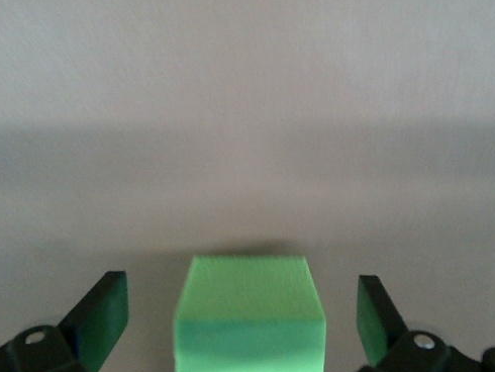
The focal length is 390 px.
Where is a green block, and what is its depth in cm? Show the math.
Pixel: (250, 314)
Edge pixels: (174, 319), (325, 319)
Size in the image = 325 − 174 = 151 px
True size ≈ 5.7 cm
Distance from the camera = focal length × true size / size in the image = 390 × 5.7 / 151 = 14.7 cm
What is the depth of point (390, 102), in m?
0.202
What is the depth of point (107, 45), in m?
0.192
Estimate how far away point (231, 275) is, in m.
0.182
